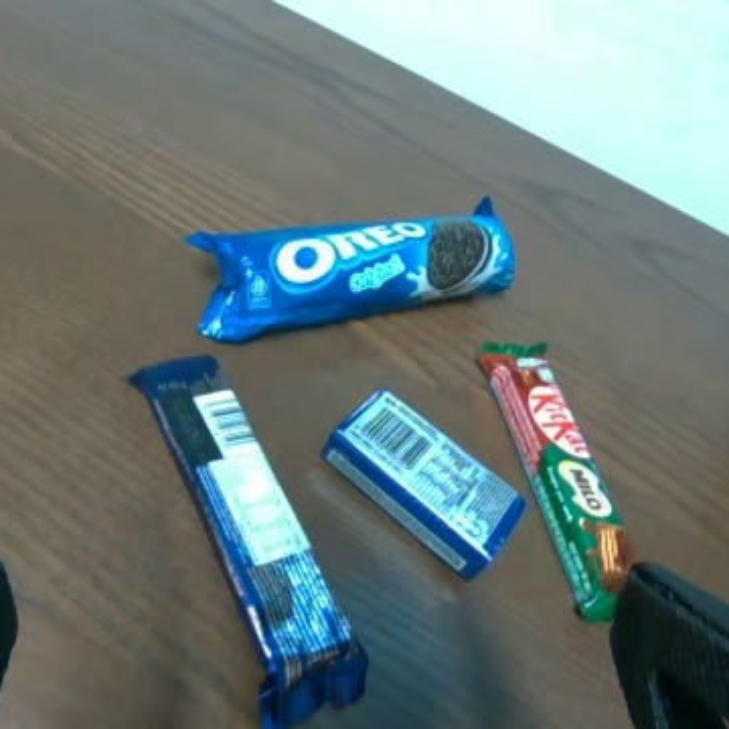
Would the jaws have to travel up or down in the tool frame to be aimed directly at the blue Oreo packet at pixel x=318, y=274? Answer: Down
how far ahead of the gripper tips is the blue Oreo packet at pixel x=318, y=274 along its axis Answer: About 0.216 m
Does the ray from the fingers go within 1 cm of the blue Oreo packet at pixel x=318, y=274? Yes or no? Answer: No
